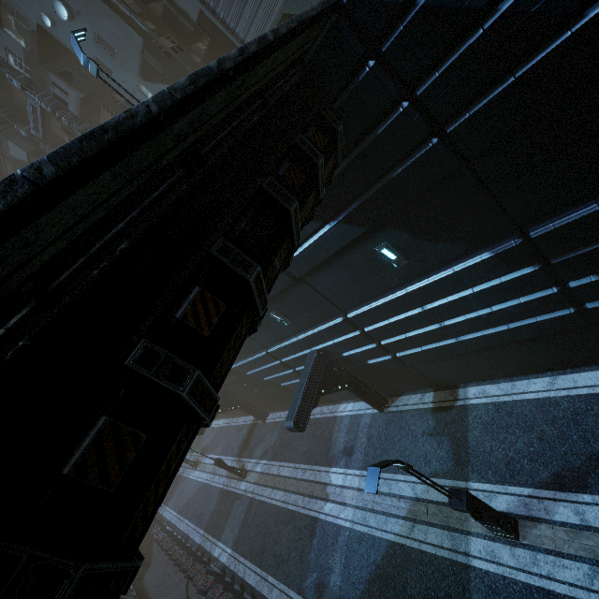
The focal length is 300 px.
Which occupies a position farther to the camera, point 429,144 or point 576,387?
point 576,387

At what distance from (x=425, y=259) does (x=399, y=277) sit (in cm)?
103

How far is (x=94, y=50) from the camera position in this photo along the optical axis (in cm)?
1950

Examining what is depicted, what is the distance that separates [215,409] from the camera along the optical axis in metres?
3.08

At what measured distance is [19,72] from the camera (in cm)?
2094

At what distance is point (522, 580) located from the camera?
25.9 ft

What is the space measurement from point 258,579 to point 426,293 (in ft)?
53.6

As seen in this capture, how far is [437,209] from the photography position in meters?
7.22

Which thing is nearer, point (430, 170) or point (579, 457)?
point (430, 170)

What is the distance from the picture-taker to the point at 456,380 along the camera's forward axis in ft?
40.9

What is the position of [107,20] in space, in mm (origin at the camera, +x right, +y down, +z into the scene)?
(-11509, -16718, 17922)

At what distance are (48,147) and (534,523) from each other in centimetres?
3677

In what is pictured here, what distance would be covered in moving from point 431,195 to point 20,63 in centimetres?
3187

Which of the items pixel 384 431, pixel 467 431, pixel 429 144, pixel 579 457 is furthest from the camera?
pixel 384 431

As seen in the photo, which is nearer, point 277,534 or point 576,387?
point 576,387

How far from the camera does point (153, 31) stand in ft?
61.6

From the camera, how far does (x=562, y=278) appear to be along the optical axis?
7316 mm

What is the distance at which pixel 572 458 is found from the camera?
28.0 feet

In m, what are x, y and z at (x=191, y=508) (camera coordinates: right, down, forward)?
(-9.06, 17.54, 25.11)

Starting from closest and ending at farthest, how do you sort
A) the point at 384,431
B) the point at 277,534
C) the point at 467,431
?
the point at 467,431, the point at 384,431, the point at 277,534

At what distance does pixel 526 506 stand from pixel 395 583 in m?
5.12

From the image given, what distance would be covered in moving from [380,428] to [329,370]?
406 cm

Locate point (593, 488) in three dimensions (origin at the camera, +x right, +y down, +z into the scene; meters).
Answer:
(7.74, 4.96, 7.88)
